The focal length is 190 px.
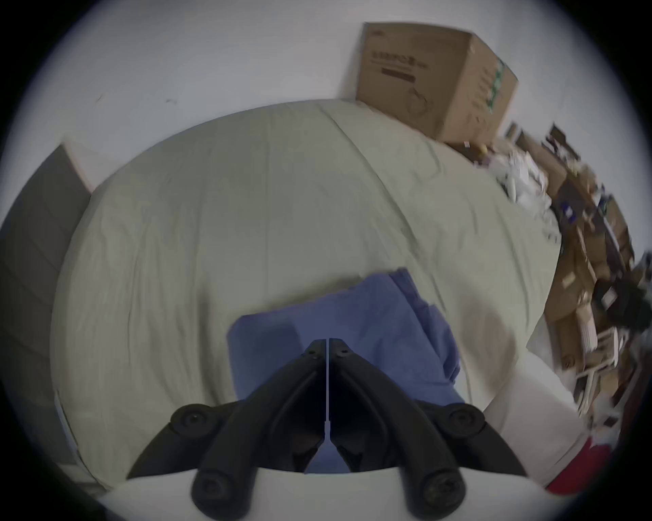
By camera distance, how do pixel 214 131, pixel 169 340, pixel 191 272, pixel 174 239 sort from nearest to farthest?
pixel 169 340 → pixel 191 272 → pixel 174 239 → pixel 214 131

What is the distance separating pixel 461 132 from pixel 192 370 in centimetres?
100.3

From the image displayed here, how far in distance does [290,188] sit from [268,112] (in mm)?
626

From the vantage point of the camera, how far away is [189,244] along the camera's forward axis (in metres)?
0.268

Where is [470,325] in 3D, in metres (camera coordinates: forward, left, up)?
(0.195, -0.186, -0.083)

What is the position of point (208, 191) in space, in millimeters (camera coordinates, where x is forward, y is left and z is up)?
(341, 247, 147)

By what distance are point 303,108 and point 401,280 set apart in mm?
816

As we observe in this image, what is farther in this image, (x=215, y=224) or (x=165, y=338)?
(x=215, y=224)

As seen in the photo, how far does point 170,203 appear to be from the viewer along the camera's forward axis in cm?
33.4

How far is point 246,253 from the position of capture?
25.5cm

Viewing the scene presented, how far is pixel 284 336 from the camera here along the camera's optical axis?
0.588 ft

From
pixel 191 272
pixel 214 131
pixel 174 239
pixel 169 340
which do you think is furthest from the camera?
pixel 214 131

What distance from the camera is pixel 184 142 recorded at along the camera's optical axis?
56.3cm

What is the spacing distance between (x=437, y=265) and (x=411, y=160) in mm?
290

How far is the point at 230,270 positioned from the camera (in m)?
0.241

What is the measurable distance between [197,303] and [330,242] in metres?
0.201

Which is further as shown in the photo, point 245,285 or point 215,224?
point 215,224

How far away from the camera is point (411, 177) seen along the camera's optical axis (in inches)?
13.66

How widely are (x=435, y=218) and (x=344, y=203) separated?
0.156 metres

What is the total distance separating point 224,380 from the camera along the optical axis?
0.556 feet

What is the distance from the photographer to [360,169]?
0.358 meters

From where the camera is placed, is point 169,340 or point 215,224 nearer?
point 169,340

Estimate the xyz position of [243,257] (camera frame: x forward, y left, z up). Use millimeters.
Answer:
(252, 114, 6)
